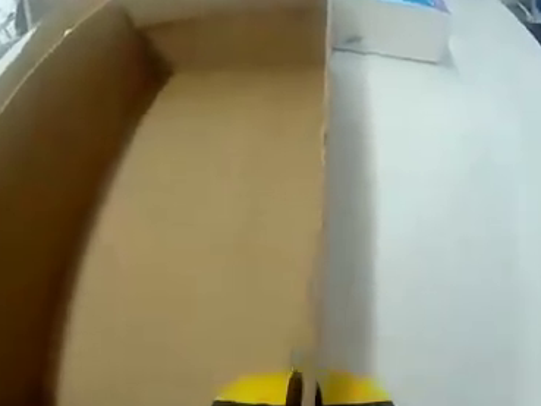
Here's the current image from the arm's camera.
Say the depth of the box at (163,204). 17.4 centimetres
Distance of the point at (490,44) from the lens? 25.2 centimetres
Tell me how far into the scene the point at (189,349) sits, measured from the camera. 12.8 centimetres
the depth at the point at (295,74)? 22.5 centimetres
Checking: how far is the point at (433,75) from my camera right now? 21.9 centimetres
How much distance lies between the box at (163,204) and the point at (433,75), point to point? 22.9 centimetres
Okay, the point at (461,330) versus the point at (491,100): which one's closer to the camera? The point at (461,330)
